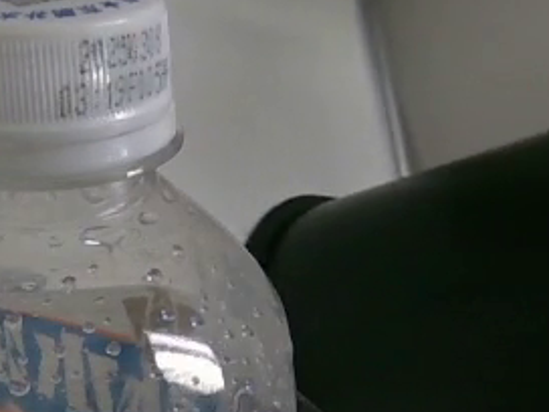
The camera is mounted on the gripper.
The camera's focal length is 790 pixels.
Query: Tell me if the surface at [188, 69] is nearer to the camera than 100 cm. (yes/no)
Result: Yes
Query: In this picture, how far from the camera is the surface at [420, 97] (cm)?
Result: 84.9
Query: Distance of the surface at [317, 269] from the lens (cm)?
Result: 55.7
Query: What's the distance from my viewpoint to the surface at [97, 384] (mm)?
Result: 85
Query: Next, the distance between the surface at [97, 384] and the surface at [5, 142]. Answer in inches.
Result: 1.2
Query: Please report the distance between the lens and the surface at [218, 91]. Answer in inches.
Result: 24.7
